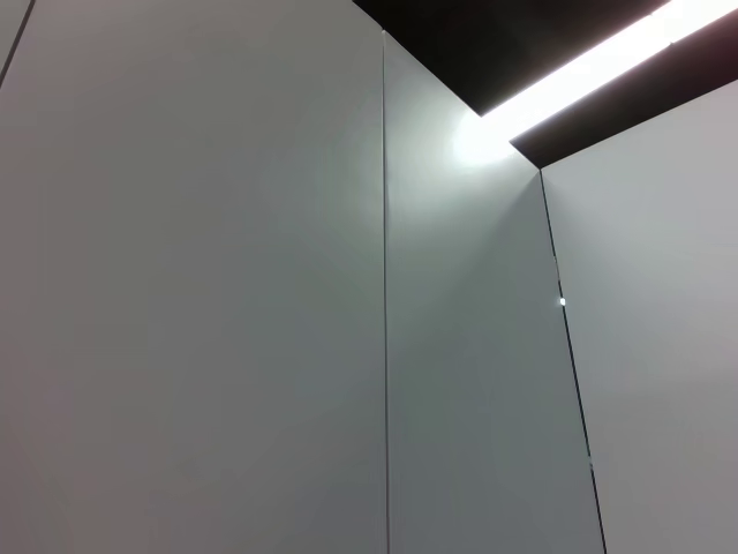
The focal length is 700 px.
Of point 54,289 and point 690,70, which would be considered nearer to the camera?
point 54,289

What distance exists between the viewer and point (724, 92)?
100.6cm

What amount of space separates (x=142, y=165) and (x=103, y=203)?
0.174 feet

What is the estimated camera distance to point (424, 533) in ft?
2.078

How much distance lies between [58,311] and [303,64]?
16.86 inches

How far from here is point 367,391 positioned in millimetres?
641

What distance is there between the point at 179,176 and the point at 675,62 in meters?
2.420

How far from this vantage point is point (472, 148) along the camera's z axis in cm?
105.0

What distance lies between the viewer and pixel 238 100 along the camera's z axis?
2.126 feet

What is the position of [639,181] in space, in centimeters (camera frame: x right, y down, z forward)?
(42.1, -14.9, 107.3)

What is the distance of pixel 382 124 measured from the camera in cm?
85.2

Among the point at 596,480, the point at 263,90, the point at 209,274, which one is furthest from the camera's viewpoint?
the point at 596,480

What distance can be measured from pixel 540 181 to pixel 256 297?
2.610 feet

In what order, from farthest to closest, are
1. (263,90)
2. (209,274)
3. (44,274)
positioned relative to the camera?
1. (263,90)
2. (209,274)
3. (44,274)

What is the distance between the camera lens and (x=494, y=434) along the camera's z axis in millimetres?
791

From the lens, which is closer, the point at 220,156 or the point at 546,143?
the point at 220,156

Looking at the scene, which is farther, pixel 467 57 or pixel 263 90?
pixel 467 57

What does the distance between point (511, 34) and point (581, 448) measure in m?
1.998

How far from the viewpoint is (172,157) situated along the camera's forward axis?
0.558 meters

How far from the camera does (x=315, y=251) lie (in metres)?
0.657

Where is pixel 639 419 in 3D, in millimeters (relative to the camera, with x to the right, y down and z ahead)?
(368, 184, 937)

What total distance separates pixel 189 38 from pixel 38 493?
16.09 inches

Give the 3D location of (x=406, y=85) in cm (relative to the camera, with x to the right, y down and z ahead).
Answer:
(6.1, -26.0, 94.4)
